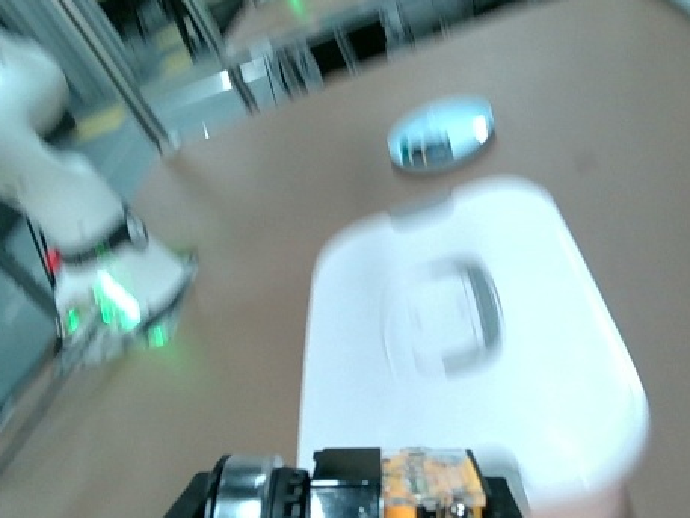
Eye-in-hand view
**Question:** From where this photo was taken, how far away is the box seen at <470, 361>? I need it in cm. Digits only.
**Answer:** 43.0

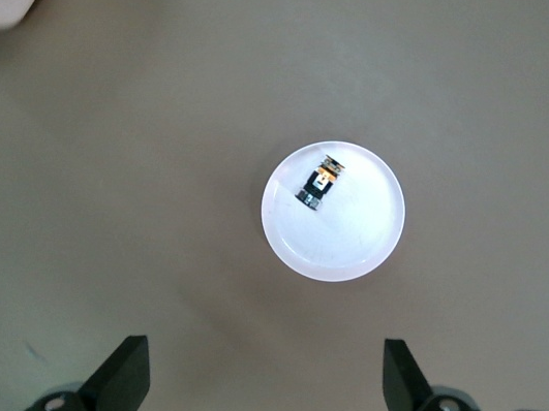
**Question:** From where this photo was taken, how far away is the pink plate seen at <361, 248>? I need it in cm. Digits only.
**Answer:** 53.3

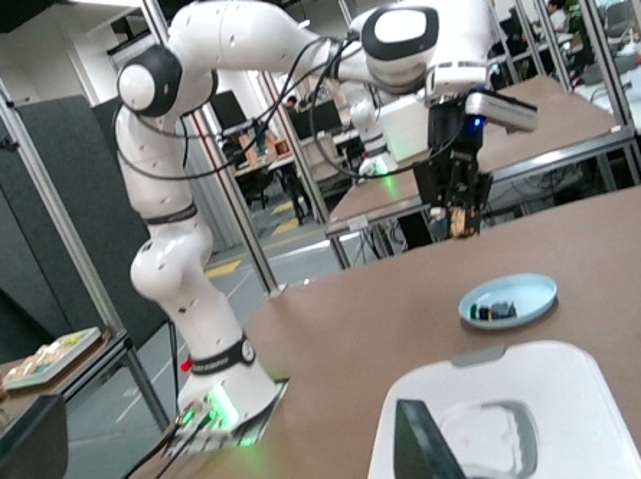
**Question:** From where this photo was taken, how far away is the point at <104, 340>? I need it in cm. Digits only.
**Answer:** 180.4

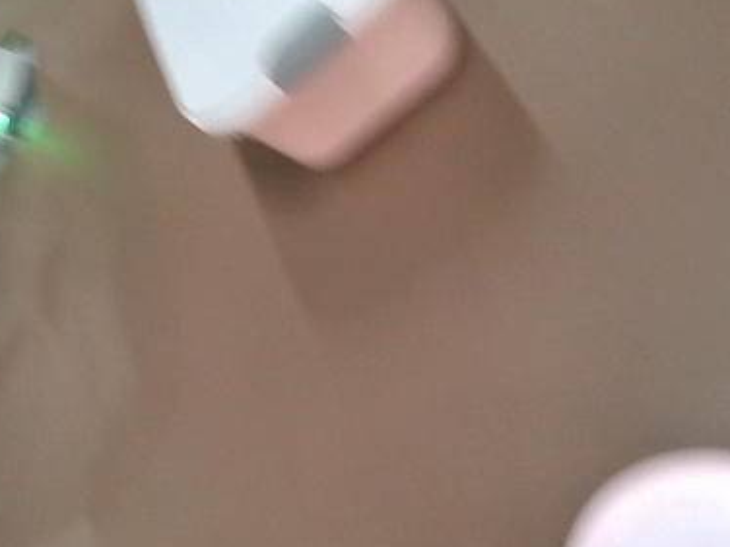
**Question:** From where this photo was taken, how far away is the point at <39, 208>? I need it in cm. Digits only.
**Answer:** 98.1

